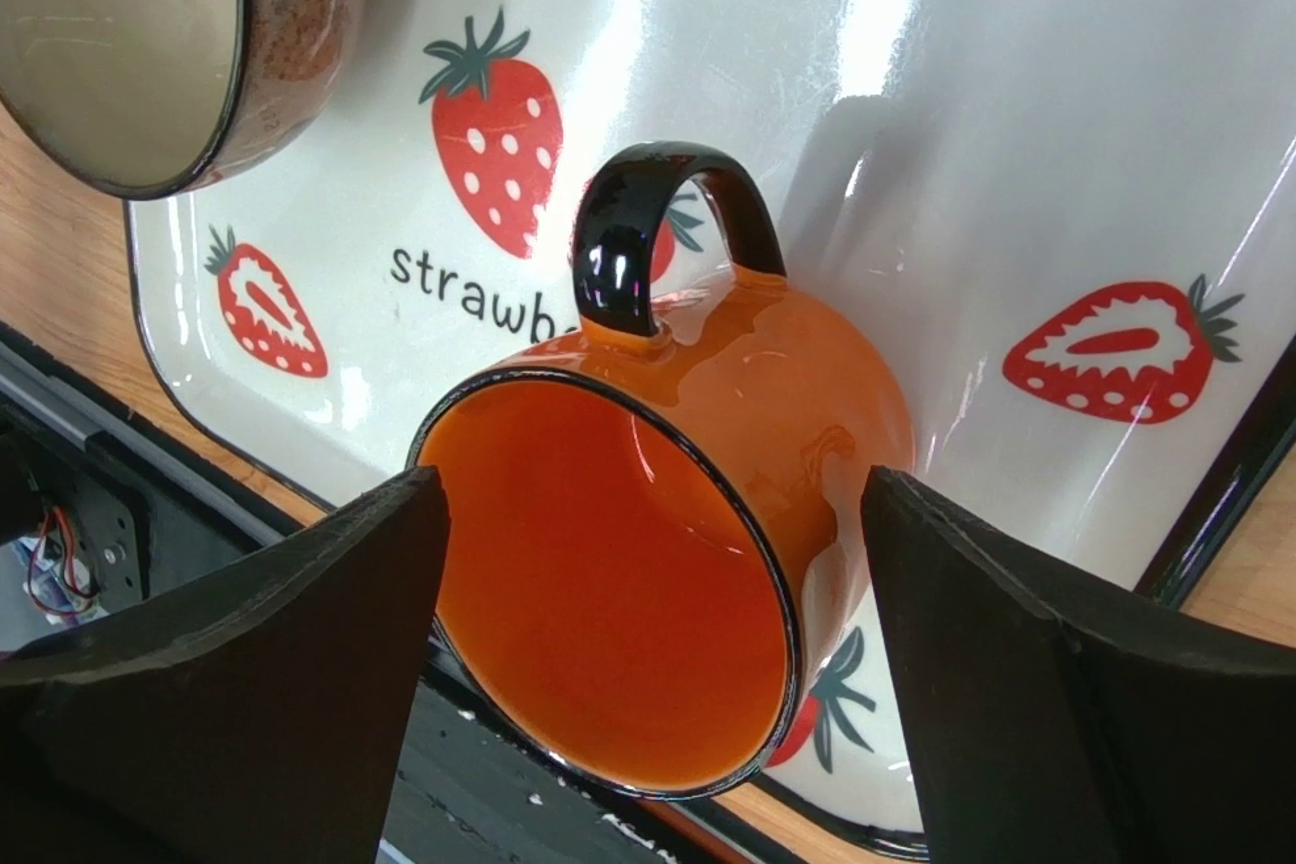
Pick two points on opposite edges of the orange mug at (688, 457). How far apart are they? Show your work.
Real size ≈ 11.3 cm
Opposite edges: (506, 718), (804, 293)
Size in the image = sqrt((804 - 506)^2 + (718 - 293)^2) = 519 px
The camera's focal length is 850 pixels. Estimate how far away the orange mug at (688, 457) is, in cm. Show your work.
Distance from the camera = focal length * real size / size in the image = 850 * 11.3 / 519 = 18.5 cm
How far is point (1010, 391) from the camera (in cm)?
18.8
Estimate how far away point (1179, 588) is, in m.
0.17
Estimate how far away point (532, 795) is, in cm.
34.1
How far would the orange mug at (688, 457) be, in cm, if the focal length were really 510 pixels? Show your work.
Distance from the camera = focal length * real size / size in the image = 510 * 11.3 / 519 = 11.1 cm
